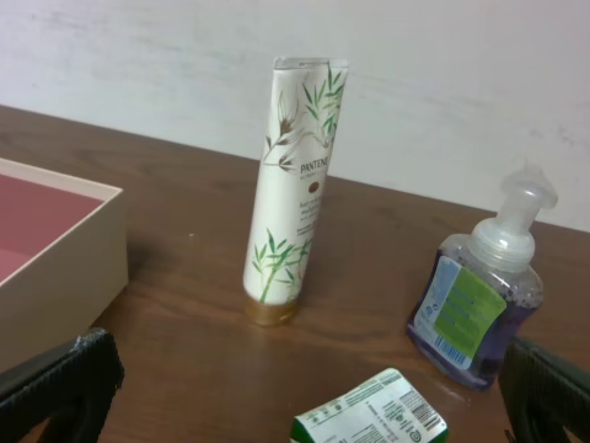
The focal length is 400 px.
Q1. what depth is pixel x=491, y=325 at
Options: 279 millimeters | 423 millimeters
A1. 279 millimeters

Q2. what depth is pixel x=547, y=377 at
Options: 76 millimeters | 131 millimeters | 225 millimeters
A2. 76 millimeters

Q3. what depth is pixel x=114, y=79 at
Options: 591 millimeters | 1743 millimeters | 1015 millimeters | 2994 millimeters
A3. 591 millimeters

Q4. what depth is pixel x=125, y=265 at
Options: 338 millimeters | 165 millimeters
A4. 338 millimeters

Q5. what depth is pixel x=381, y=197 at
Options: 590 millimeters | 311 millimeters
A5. 590 millimeters

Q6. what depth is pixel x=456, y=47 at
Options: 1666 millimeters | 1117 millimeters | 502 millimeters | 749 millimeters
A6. 502 millimeters

